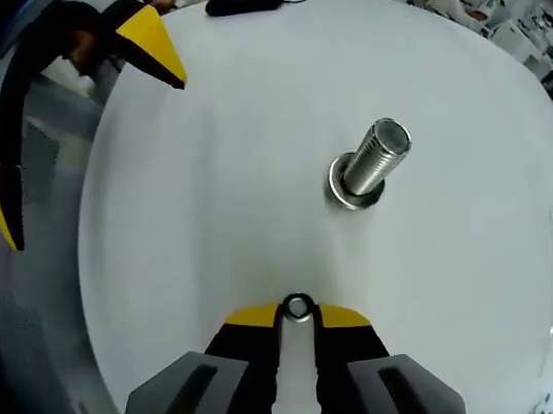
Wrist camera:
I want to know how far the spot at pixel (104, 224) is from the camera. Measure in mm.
143 millimetres.

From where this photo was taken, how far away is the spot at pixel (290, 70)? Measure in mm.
169 millimetres.

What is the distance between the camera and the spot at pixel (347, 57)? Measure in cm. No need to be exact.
17 centimetres.

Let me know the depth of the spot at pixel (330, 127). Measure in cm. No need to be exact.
15 centimetres.

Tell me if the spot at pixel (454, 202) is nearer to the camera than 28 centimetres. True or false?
True.

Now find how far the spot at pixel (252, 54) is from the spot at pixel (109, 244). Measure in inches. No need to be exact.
9 inches.

